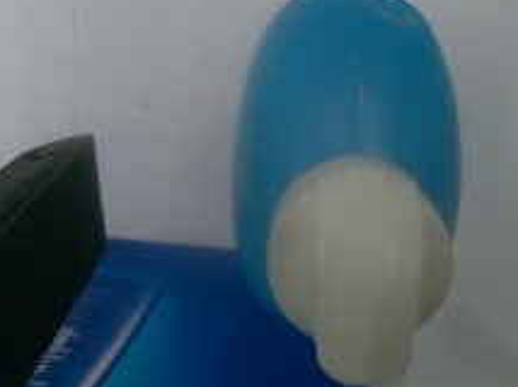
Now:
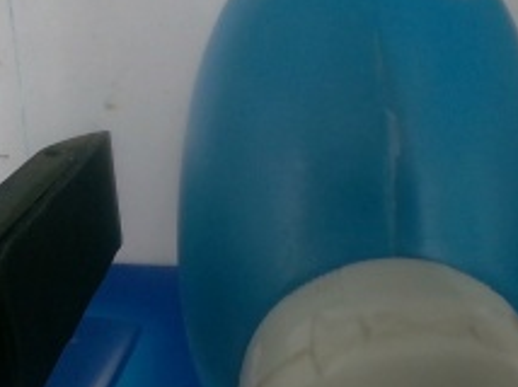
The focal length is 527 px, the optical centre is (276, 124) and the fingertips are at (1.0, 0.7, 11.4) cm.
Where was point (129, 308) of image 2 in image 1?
[150, 269]
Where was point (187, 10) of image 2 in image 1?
[218, 31]
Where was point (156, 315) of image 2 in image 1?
[175, 276]
